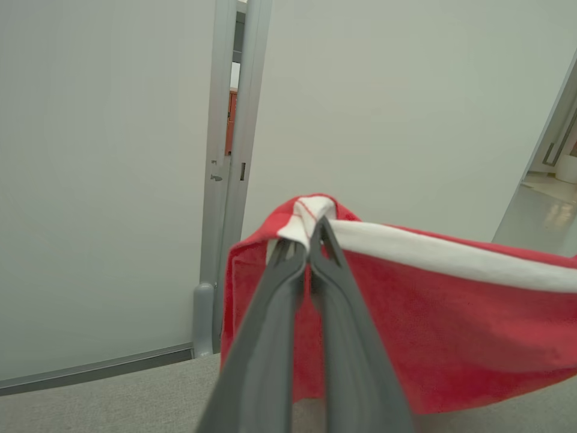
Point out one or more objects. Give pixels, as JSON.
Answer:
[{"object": "red garment", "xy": [450, 337]}]

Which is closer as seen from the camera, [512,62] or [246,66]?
[246,66]

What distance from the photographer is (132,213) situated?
1.630 feet

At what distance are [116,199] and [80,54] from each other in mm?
211

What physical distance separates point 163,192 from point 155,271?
0.526ft

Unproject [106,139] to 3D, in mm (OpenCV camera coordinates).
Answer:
(-271, -115, 435)

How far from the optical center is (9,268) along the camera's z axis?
0.45 m

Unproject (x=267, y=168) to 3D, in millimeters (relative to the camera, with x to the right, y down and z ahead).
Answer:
(-38, -92, 560)

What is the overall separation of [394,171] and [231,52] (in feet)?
1.46

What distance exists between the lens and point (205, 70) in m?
0.45

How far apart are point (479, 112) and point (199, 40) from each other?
0.69m

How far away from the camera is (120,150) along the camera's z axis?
44.8cm

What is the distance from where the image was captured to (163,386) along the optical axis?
0.921ft

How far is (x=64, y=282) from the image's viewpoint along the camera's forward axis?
49.8 cm

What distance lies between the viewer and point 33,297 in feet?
1.60

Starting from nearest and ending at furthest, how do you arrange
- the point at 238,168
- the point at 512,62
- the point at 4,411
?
1. the point at 4,411
2. the point at 238,168
3. the point at 512,62

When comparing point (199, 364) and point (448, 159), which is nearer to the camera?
point (199, 364)

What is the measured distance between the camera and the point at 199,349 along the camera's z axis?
2.171 ft
